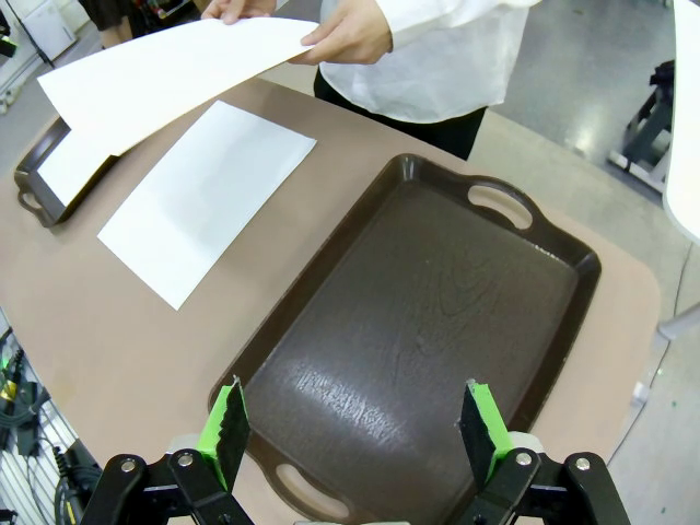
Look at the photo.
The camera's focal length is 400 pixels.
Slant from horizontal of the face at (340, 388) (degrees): 1
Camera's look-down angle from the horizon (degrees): 65
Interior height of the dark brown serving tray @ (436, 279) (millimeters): 20
